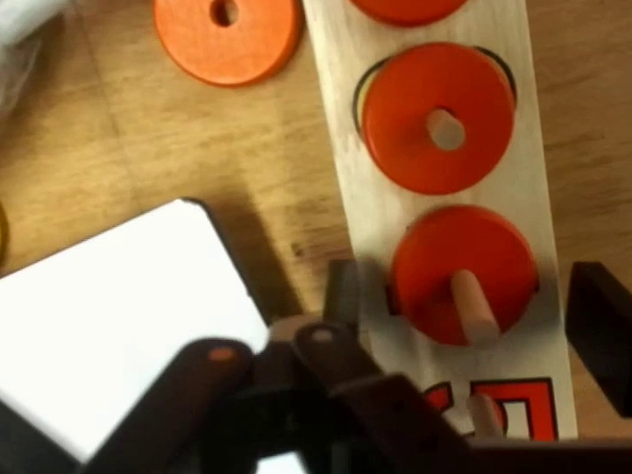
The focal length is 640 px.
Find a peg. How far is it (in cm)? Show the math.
Pixel: (472, 306)
Edge pixels: (458, 270), (485, 340)
Size in the image = √((485 − 458)² + (340 − 270)²) = 75 px
Actual size ≈ 1.7 cm
Distance from the camera = focal length × actual size / size in the image = 640 × 1.7 / 75 = 14.5 cm
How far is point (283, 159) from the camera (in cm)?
17.8
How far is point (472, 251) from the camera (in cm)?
14.8
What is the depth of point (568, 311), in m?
0.17
